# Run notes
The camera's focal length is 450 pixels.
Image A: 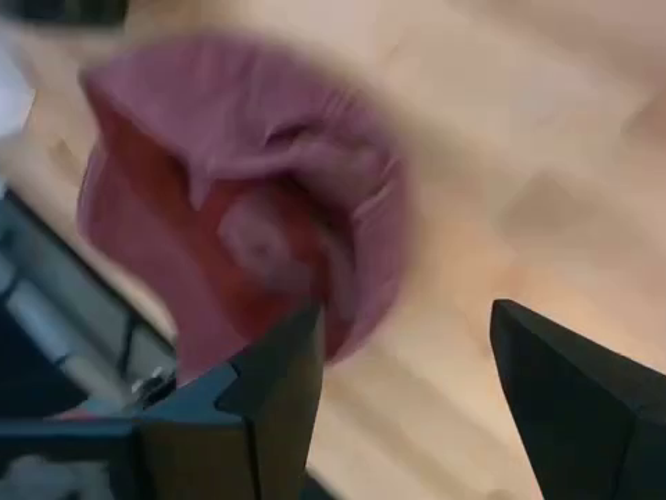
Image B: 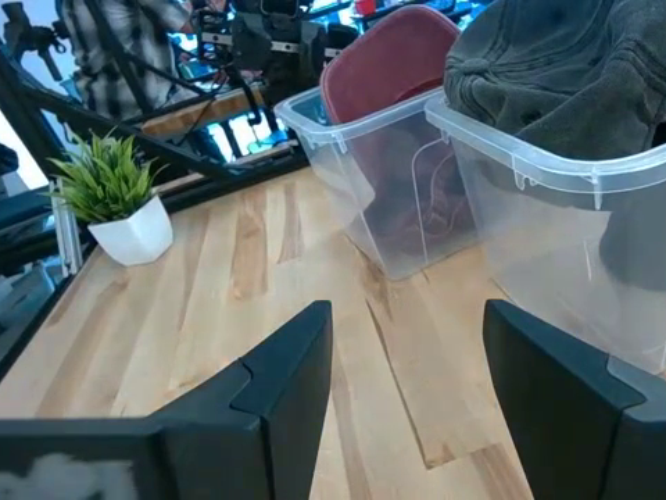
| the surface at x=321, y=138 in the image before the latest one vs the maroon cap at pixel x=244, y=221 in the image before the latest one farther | The maroon cap at pixel x=244, y=221 in the image before the latest one. |
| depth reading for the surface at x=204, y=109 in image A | 232 millimeters. |
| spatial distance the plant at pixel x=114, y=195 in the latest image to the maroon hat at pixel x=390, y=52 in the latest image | 371 millimeters. |
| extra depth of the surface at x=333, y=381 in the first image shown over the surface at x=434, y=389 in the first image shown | 46 millimeters. |
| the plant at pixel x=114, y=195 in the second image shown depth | 575 millimeters. |
